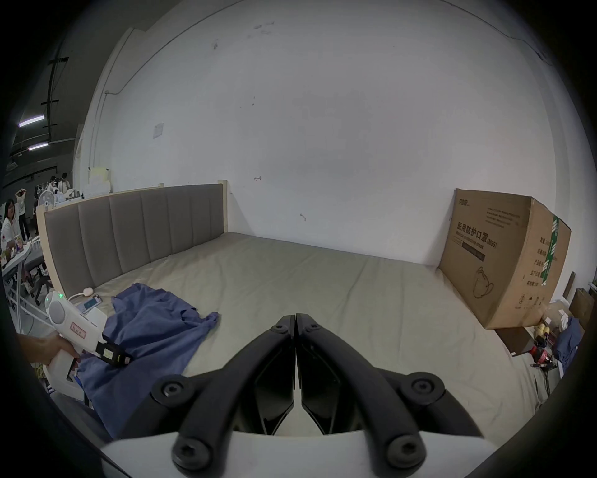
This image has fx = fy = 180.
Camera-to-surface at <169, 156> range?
129.2 cm or so.
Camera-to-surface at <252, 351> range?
6.5 cm or so.
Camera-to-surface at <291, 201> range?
108.1 cm or so.
